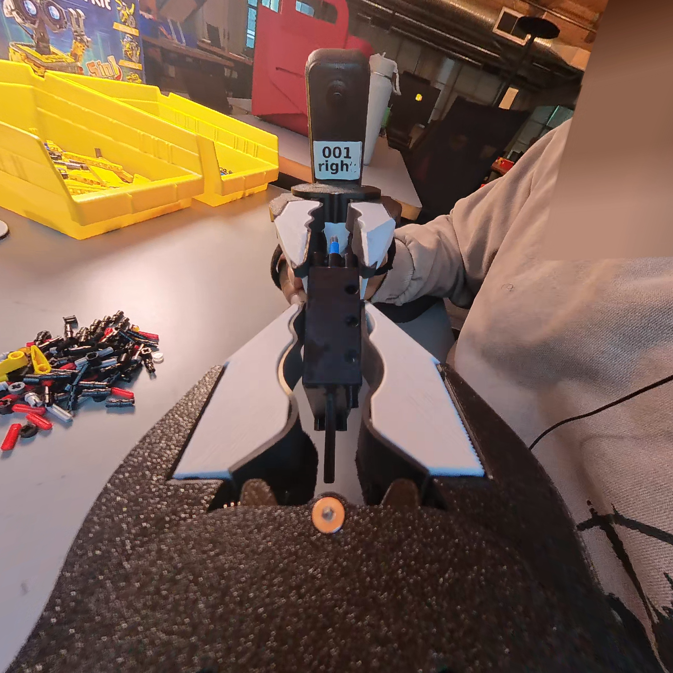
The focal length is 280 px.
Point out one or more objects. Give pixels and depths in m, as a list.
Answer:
- black brick assembly (331, 335): 0.120 m
- grey table (182, 277): 0.327 m

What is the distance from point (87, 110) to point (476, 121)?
1204mm

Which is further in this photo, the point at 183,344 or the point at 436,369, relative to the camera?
the point at 183,344

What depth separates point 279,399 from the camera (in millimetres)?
81

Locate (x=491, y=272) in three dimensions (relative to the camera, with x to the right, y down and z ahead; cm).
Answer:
(16.8, -7.0, 30.6)

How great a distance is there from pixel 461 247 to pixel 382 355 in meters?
0.352

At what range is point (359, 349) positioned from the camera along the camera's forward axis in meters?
0.118

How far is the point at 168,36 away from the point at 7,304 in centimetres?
113.5

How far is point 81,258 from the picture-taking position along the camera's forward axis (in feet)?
0.989

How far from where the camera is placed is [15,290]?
0.813 feet

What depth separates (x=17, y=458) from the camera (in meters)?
0.164

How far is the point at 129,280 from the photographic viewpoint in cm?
29.8

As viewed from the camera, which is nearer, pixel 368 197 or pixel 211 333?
pixel 368 197

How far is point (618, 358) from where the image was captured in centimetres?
17.2

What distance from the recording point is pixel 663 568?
13.5 centimetres

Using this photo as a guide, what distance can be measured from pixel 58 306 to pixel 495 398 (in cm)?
39.0

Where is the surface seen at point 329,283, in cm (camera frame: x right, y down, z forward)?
(-0.3, -2.5, 13.1)

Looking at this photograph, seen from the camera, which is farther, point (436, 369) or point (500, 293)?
point (500, 293)
